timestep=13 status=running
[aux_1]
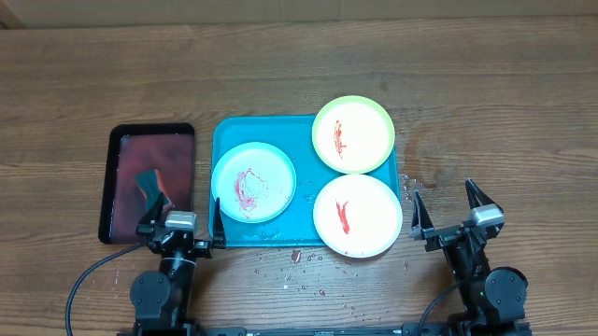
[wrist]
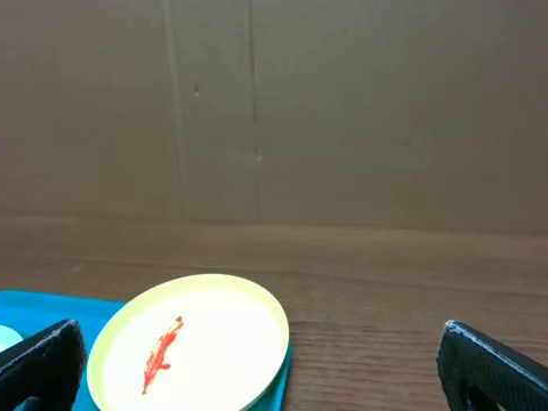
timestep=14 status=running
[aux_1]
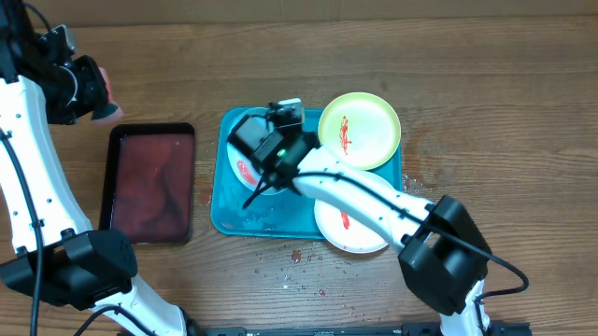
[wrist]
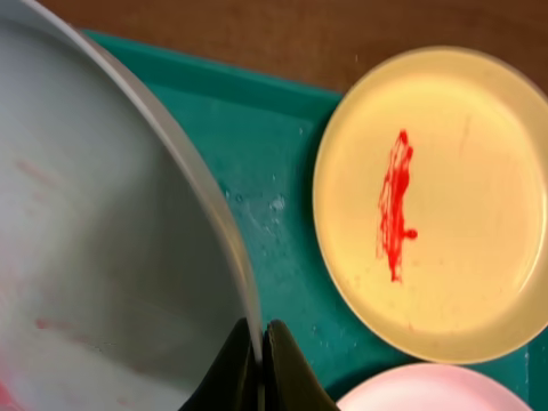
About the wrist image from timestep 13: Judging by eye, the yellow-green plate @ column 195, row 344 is 377 millimetres from the camera.
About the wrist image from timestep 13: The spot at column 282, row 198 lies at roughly 640 millimetres from the camera.
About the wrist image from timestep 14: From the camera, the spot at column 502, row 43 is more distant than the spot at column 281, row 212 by 87 millimetres.
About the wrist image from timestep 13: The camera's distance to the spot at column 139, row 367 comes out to 347 millimetres.
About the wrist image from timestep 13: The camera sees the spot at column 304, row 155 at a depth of 608 millimetres.
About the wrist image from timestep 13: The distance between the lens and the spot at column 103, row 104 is 647 millimetres.
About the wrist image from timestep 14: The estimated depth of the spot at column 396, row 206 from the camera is 239 millimetres.
